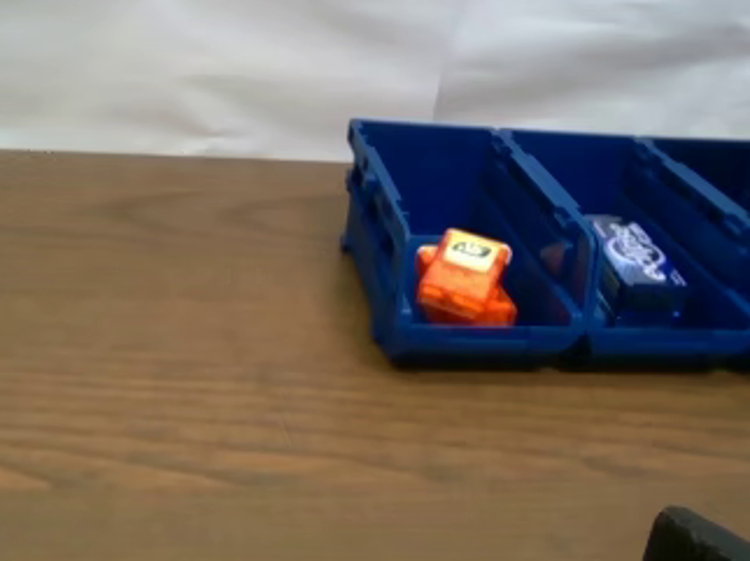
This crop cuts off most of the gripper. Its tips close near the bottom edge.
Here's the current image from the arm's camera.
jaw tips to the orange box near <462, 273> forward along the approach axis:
29.5 centimeters
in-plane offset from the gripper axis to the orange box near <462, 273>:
Right: 8.7 centimeters, down: 10.7 centimeters
